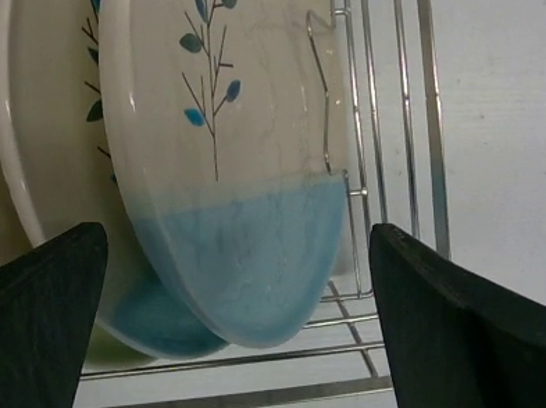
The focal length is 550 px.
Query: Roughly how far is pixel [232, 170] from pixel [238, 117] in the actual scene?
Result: roughly 21 mm
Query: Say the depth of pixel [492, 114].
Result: roughly 349 mm
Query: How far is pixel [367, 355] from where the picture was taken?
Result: roughly 357 mm
